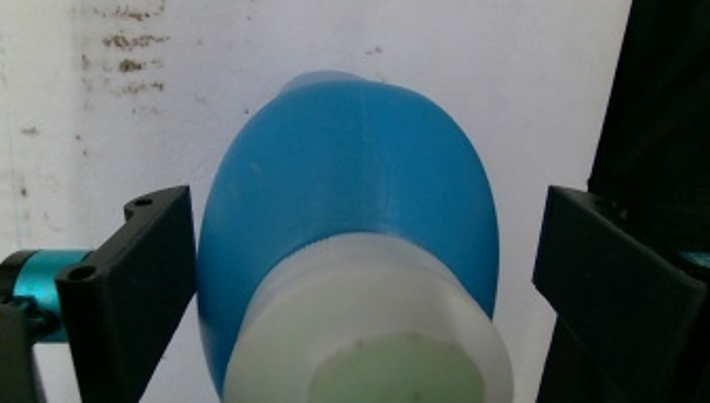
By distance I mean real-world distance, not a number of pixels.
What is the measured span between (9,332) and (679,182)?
0.309 m

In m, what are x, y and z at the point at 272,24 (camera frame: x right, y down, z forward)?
(-0.039, -0.085, 0.215)

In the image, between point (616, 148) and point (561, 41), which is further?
point (616, 148)

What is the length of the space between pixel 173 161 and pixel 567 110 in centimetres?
20.1

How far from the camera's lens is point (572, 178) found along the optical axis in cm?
24.6

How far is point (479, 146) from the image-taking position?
0.238m

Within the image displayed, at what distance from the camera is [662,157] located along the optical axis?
0.266m

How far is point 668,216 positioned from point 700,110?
2.33 inches

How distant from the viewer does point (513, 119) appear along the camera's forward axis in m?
0.236

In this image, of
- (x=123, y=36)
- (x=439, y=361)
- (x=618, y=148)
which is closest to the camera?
(x=439, y=361)

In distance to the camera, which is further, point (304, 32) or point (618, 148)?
point (618, 148)

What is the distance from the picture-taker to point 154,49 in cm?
21.3

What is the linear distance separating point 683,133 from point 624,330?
0.762 ft

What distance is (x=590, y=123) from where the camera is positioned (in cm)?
23.9

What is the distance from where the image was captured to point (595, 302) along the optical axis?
0.089m

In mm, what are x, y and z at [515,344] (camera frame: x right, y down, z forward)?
(92, 83, 269)

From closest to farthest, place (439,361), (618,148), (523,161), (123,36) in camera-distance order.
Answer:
(439,361)
(123,36)
(523,161)
(618,148)

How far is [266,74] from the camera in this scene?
0.220 m

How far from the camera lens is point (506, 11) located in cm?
22.3

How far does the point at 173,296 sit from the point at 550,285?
82 mm

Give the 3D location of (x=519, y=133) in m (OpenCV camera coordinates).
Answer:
(0.083, -0.034, 0.238)

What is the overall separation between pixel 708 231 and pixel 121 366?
307 mm

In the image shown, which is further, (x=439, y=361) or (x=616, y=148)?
(x=616, y=148)
